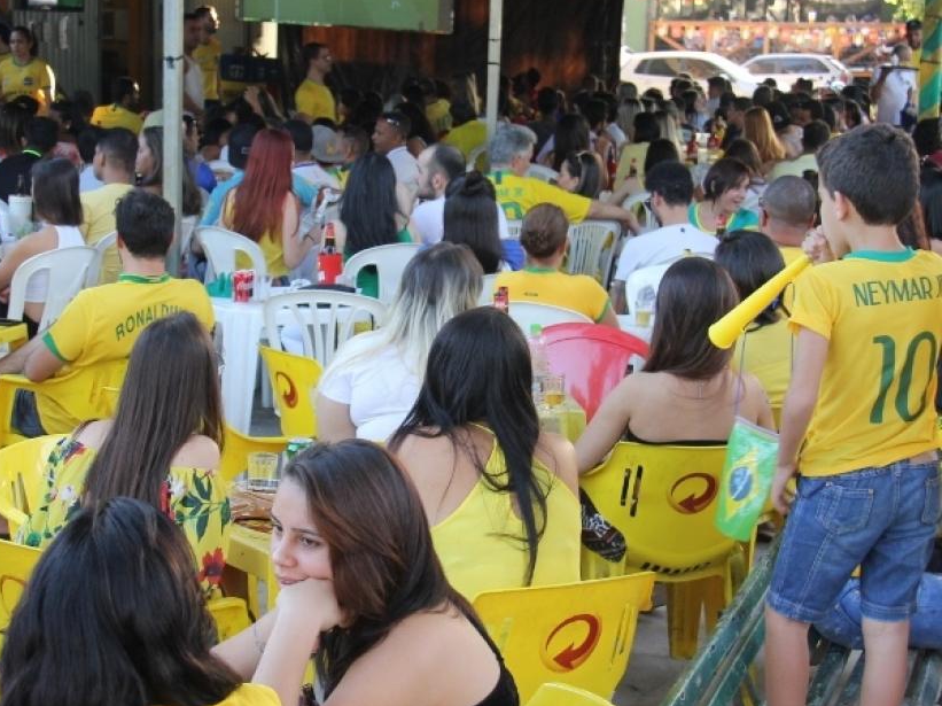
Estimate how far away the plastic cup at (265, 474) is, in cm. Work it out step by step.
Edges: (263, 452), (263, 492)
Actual size ~ 9.8 cm
Size in pixels = 492 - 452 = 40 px
Focal length ~ 1690 px
Distance = focal length * actual size / size in pixels = 1690 * 9.8 / 40 = 414.1 cm
